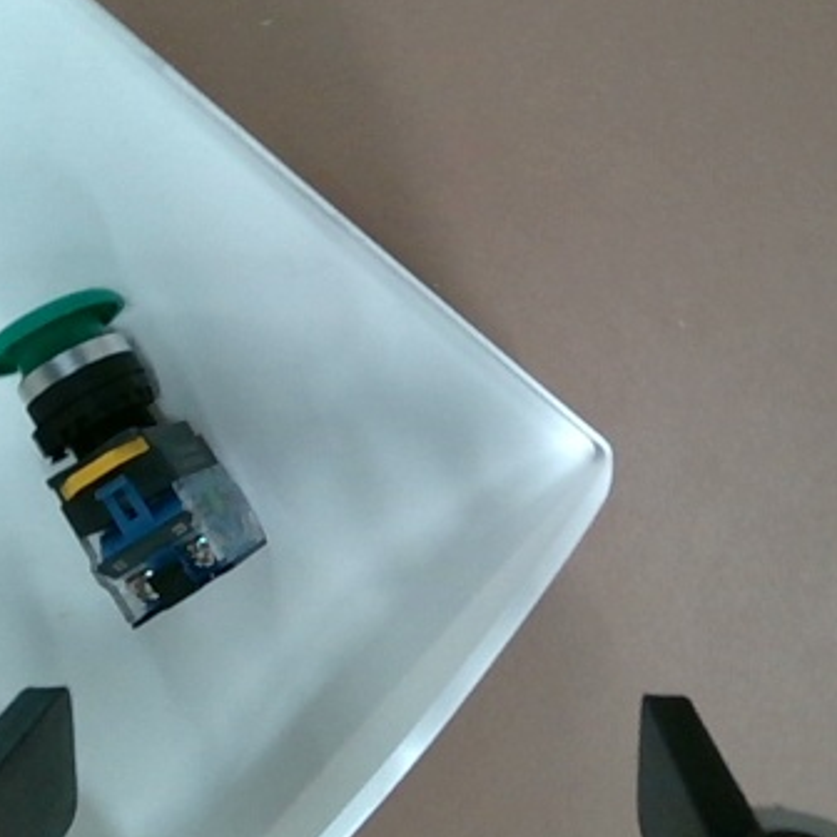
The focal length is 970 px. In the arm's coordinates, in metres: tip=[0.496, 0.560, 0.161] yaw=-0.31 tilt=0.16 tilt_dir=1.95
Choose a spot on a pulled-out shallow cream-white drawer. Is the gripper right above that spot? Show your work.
Pulled-out shallow cream-white drawer: pixel (452, 586)
Going straight down, the gripper lands at: (422, 594)
Error right in the image ≈ 0.008 m
Error up in the image ≈ 0.002 m
Image right, in the arm's axes = (cos(yaw), sin(yaw)) = (cos(-0.31), sin(-0.31)) = (0.952, -0.305)
Image up, in the arm's axes = (-sin(yaw), cos(yaw)) = (0.305, 0.952)
Move = error right × image right + error up × image up = 0.008 × (0.952, -0.305) + 0.002 × (0.305, 0.952) = (0.008, -0.001) m
New position = tip + move = (0.496, 0.560) + (0.008, -0.001) = (0.504, 0.559) m
Length of the move = √(0.008² + (-0.001)²) = 0.008 m
Lined up (within 0.02 m)? 0.008 < 0.02, so yes
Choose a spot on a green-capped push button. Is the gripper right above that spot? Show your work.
Green-capped push button: pixel (115, 459)
Going straight down, the gripper lands at: (422, 594)
Error right in the image ≈ -0.069 m
Error up in the image ≈ 0.039 m
Image right, in the arm's axes = (cos(yaw), sin(yaw)) = (cos(-0.31), sin(-0.31)) = (0.952, -0.305)
Image up, in the arm's axes = (-sin(yaw), cos(yaw)) = (0.305, 0.952)
Move = error right × image right + error up × image up = -0.069 × (0.952, -0.305) + 0.039 × (0.305, 0.952) = (-0.054, 0.058) m
New position = tip + move = (0.496, 0.560) + (-0.054, 0.058) = (0.442, 0.618) m
Length of the move = √((-0.054)² + 0.058²) = 0.079 m
Lined up (within 0.02 m)? 0.079 ≥ 0.02, so no
